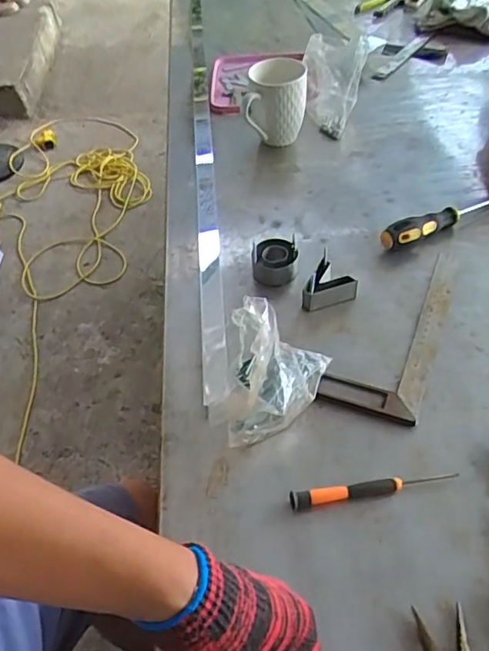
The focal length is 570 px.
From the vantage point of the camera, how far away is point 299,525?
0.484m

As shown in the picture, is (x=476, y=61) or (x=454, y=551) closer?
(x=454, y=551)

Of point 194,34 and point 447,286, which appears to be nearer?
point 447,286

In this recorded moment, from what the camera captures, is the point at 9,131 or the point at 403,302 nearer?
the point at 403,302

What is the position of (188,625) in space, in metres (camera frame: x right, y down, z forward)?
(-0.031, 0.165, 0.312)

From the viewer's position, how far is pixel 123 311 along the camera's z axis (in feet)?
5.589

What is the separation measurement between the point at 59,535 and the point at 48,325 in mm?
1483

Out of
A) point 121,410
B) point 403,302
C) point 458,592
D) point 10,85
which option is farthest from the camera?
point 10,85

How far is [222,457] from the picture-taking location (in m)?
0.526

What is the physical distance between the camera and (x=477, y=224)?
2.394 ft

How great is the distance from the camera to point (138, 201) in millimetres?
2046

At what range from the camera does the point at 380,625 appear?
42.6 cm

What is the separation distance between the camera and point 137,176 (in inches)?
81.96

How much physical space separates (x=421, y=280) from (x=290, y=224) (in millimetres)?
182

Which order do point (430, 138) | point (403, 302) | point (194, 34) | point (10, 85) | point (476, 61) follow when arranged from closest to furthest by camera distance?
point (403, 302), point (430, 138), point (476, 61), point (194, 34), point (10, 85)

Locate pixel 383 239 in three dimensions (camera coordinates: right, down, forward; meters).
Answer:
(0.170, -0.105, 0.695)

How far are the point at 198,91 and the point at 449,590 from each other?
901 mm

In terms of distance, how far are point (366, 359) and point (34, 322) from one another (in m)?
1.356

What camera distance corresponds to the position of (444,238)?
2.344ft

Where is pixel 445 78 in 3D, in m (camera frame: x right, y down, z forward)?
(0.352, -0.432, 0.999)

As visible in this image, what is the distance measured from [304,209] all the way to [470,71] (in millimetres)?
538

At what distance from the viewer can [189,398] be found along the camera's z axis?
22.81 inches

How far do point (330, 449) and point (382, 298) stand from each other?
0.211 meters
